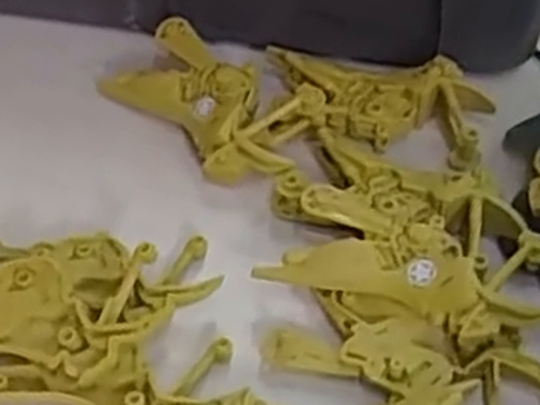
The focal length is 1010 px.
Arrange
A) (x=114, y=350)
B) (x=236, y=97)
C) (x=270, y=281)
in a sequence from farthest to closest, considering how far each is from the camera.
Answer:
(x=236, y=97), (x=270, y=281), (x=114, y=350)

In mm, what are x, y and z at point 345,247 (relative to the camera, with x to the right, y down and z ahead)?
(28, 17, 374)

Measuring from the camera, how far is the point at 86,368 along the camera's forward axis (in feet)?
1.117

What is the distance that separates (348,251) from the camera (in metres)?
0.373

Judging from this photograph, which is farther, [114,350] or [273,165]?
[273,165]

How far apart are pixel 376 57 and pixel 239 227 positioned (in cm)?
13.4

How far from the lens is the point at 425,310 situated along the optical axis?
36.5 centimetres

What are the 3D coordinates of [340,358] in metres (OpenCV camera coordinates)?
(0.025, 0.055, 0.356)

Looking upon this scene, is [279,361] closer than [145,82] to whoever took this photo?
Yes

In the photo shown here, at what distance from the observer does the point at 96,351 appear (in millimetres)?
343

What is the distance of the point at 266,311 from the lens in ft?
1.273

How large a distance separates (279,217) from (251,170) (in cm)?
2.3

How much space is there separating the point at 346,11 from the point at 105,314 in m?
0.200

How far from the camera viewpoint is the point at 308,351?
0.361 metres

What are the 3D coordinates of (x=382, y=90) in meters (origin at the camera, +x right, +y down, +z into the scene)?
(0.050, -0.050, 0.448)

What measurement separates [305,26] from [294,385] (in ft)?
0.643

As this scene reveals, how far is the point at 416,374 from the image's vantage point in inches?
13.90

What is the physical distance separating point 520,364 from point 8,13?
0.307m

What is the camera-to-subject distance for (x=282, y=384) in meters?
0.364

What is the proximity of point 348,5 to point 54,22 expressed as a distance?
14.9 centimetres

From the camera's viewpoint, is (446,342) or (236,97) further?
(236,97)

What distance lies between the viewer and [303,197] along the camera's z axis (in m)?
0.395

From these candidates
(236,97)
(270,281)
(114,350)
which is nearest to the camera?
(114,350)
